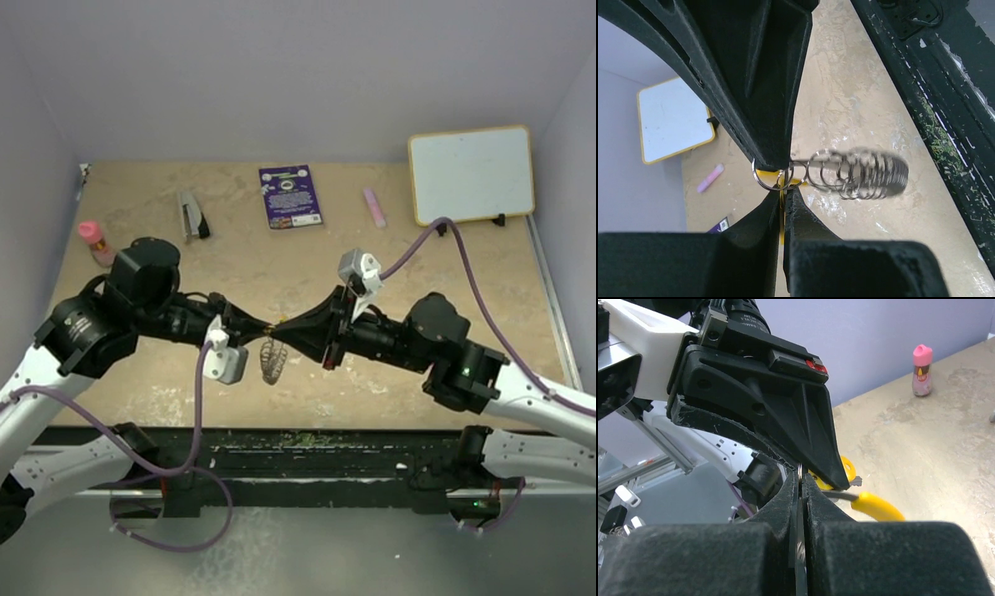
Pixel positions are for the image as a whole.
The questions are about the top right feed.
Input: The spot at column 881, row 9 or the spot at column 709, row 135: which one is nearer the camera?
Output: The spot at column 881, row 9
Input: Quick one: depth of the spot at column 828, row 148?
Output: About 0.496m
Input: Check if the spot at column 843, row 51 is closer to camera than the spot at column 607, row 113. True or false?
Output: True
